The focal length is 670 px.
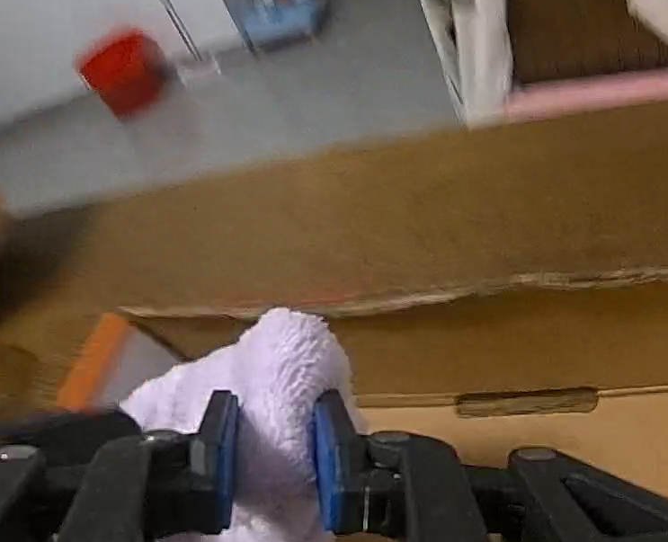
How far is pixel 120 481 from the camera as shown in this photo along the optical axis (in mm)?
84

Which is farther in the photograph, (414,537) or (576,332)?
(576,332)

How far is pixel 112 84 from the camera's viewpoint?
2.601 m

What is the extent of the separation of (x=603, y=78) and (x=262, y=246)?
2.134 feet

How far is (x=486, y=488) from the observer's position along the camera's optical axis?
90mm

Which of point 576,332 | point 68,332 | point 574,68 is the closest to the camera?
point 576,332

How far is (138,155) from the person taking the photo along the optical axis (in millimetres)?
2405

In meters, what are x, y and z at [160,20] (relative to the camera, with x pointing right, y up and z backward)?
(-0.722, 1.063, -2.627)

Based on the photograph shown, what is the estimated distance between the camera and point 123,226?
19.37 inches

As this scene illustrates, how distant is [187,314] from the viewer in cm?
27.6

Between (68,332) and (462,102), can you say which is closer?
(68,332)

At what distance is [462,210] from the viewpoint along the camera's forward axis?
1.190 feet

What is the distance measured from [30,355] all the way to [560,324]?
345 millimetres

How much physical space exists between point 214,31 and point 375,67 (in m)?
0.833

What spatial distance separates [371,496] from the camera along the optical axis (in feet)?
0.310

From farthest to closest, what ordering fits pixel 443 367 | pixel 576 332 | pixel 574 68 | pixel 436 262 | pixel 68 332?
pixel 574 68 > pixel 68 332 > pixel 436 262 > pixel 443 367 > pixel 576 332

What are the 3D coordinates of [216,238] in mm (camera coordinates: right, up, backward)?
(-77, 21, -432)

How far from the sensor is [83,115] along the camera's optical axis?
9.670ft

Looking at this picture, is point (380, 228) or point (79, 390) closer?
point (79, 390)

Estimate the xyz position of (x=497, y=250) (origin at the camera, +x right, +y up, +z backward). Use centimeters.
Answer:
(8.3, 1.0, -33.3)

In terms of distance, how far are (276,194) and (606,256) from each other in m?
0.224
